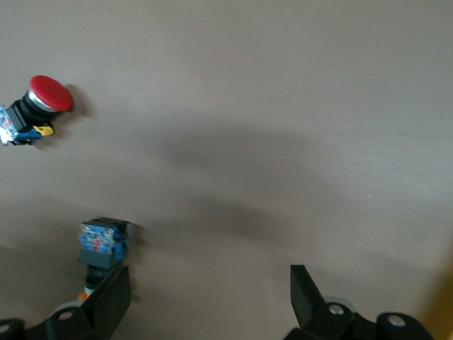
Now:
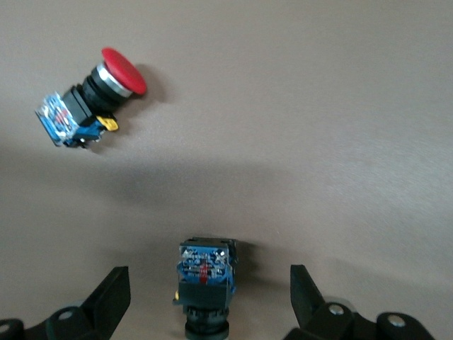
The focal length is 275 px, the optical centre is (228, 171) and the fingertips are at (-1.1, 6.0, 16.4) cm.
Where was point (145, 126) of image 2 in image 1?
[73, 132]
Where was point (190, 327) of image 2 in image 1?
[89, 280]
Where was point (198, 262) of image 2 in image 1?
[93, 236]
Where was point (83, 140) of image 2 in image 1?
[28, 140]
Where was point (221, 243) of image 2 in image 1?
[113, 224]
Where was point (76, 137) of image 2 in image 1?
[19, 139]
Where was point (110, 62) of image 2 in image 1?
[36, 88]
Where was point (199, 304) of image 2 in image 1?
[92, 264]
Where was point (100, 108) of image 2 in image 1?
[34, 119]
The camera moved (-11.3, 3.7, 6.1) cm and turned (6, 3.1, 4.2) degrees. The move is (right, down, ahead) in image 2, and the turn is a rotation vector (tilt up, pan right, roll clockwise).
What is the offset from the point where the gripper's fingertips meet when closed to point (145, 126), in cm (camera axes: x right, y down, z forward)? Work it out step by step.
Match in image 1: (73, 132)
Lens distortion: small
With the camera's turn undone = (73, 132) rotated by (-6, -3.1, -4.2) degrees = (53, 172)
Parallax in x = 53 − 145 = -92 px
Pixels from centre = 53 − 228 = -175 px
Depth = (focal length × move right − pixels from centre × move ahead) / parallax = (275 × (-11.3) − (-175) × 6.1) / (-92) = (-3107.5 − (-1067.5)) / (-92) = -2040 / (-92) = 22.2 cm
Right of the camera = (x − centre x) × depth / focal length = (145 − 228) × 22.2 / 275 = -6.7 cm
Down from the camera = (y − centre y) × depth / focal length = (126 − 171) × 22.2 / 275 = -3.6 cm
Offset = (right, down, depth) − fingertips = (-6.7, -3.6, 22.2) − (-1.1, 6.0, 16.4) = (-5.6, -9.6, 5.8) cm
Is that point where the fingertips would close? no
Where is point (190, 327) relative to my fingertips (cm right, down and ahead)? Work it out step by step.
Match in image 1: (89, 280)
Lens distortion: small
With the camera's turn undone = (89, 280) rotated by (-6, -3.1, -4.2) degrees = (72, 330)
Parallax in x = 72 − 190 = -118 px
Pixels from centre = 72 − 228 = -156 px
Depth = (focal length × move right − pixels from centre × move ahead) / parallax = (275 × (-11.3) − (-156) × 6.1) / (-118) = (-3107.5 − (-951.6)) / (-118) = -2155.9 / (-118) = 18.3 cm
Right of the camera = (x − centre x) × depth / focal length = (190 − 228) × 18.3 / 275 = -2.5 cm
Down from the camera = (y − centre y) × depth / focal length = (327 − 171) × 18.3 / 275 = 10.4 cm
Offset = (right, down, depth) − fingertips = (-2.5, 10.4, 18.3) − (-1.1, 6.0, 16.4) = (-1.4, 4.4, 1.9) cm
Is that point where the fingertips would close? no
